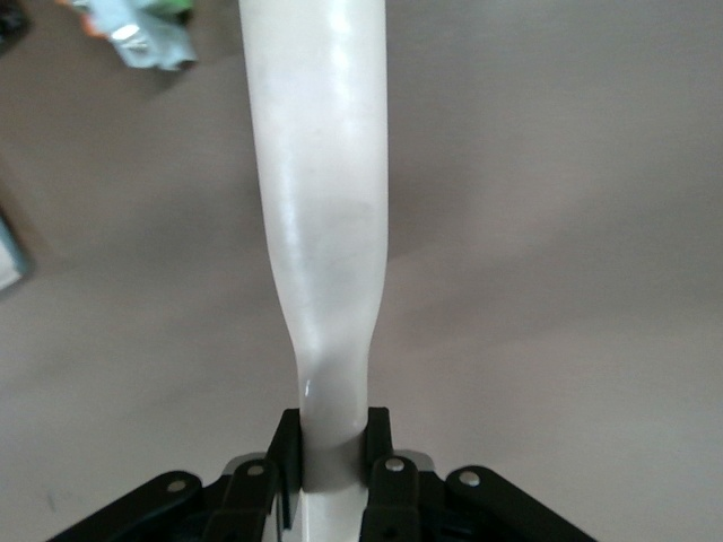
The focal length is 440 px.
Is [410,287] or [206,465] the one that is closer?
[410,287]

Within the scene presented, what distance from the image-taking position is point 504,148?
0.177m

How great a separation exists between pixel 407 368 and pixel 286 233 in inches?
4.77

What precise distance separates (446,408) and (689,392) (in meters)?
0.121

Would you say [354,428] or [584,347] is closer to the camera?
[354,428]

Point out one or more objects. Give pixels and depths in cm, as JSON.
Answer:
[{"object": "handle", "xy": [322, 202], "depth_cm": 12.5}, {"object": "white component", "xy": [141, 36], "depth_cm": 15.6}]

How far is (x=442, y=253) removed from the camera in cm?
19.7

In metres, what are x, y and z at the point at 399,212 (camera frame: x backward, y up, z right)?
(-0.191, 0.026, 0.015)

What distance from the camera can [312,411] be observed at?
142 millimetres

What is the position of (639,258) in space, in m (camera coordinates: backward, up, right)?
(-0.191, 0.007, 0.122)

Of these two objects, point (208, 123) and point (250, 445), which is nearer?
point (208, 123)

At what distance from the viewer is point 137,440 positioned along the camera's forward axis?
26.0 cm

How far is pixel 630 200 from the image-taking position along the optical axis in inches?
7.14

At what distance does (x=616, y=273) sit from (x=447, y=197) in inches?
3.33

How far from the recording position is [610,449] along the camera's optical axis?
235mm

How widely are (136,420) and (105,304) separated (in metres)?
0.076

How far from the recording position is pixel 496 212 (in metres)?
0.188

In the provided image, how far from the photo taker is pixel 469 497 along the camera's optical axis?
102 mm
